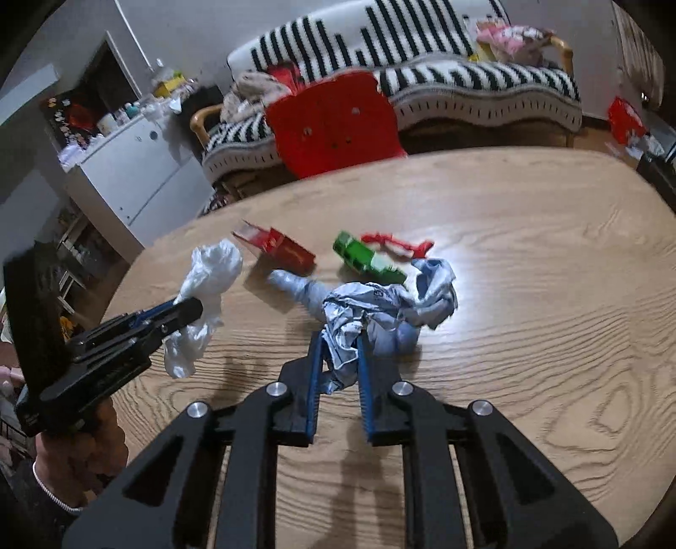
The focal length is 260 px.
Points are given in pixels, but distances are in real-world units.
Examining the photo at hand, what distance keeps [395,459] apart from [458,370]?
0.263ft

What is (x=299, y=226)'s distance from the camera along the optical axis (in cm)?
34.5

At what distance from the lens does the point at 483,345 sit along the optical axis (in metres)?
0.173

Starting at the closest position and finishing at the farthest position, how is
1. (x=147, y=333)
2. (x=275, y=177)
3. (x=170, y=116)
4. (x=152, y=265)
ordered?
(x=147, y=333), (x=152, y=265), (x=275, y=177), (x=170, y=116)

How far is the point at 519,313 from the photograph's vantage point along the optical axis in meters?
0.175

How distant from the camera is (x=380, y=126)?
24.45 inches

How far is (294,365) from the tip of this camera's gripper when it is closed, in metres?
0.041

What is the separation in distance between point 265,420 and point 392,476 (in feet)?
0.446

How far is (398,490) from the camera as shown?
12.9cm

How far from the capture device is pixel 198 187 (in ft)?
4.837

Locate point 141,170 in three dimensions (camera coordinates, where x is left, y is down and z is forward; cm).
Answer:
(108.6, -58.1, 102.5)

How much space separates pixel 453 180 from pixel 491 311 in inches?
7.71

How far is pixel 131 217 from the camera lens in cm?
98.3

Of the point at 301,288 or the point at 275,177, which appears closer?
the point at 301,288

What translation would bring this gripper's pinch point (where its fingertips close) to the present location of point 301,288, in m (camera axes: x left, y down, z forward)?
(0.032, -0.027, 0.079)

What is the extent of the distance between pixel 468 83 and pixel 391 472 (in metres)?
0.977

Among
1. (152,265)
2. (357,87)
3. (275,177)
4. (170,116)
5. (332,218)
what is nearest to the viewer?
(332,218)

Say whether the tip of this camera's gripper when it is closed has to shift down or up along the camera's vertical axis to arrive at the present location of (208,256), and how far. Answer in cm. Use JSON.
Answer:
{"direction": "up", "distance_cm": 5.2}

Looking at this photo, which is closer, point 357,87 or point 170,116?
point 357,87

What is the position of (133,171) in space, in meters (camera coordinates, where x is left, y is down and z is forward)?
(1.098, -0.563, 0.970)

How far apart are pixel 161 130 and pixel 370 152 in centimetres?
136.6

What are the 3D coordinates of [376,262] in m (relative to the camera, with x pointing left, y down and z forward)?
(-0.031, -0.012, 0.219)

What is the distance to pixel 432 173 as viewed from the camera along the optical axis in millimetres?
325

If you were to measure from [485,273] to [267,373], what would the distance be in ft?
0.721

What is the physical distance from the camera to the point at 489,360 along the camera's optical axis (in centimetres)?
16.4

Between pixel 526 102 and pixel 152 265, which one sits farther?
pixel 526 102

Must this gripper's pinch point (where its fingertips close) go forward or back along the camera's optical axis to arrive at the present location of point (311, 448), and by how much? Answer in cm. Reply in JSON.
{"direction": "forward", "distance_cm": 3.7}
